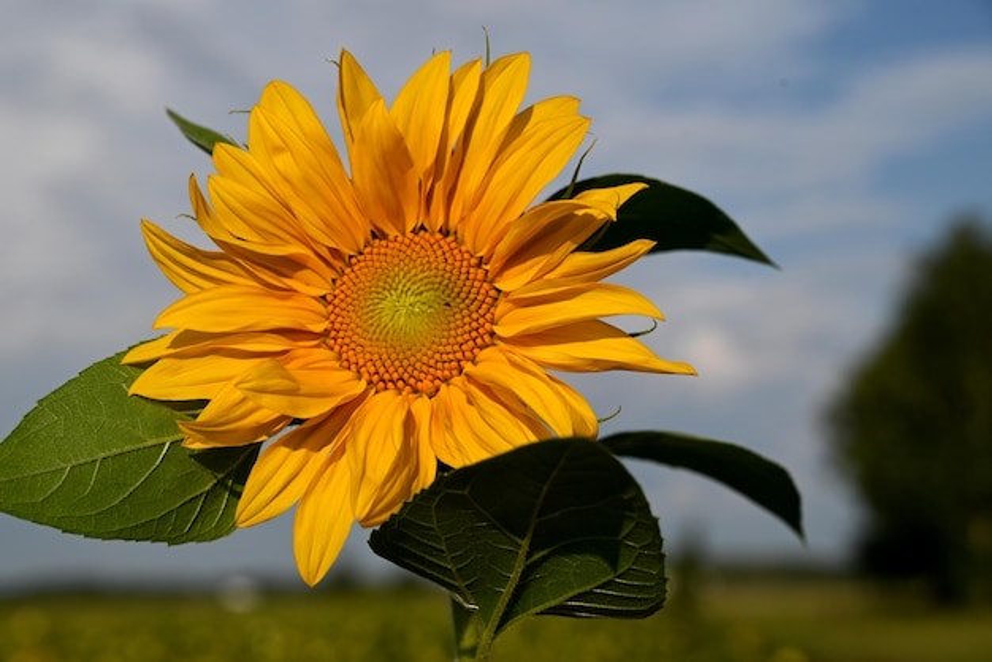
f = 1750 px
- width check, the flower disk florets located at (411, 312) vs 30 millimeters: is it wider
Yes or no?
- Yes.
- What's the z-distance of the yellow petal located at (221, 344) from the camera? [mm] Tell me briefly.
- Depth: 514 millimeters.
- Guess the length of the yellow petal located at (221, 344). [mm] Tell me briefly.
- Maybe 59 millimeters.
- Depth to the yellow flower located at (392, 295), please. [mm] Tell me briefly.
- That's 527 millimeters.
- How far into the scene is the flower disk florets located at (411, 312), counting from the camera? [mm] Tell me briefly.
- 529 millimeters from the camera.
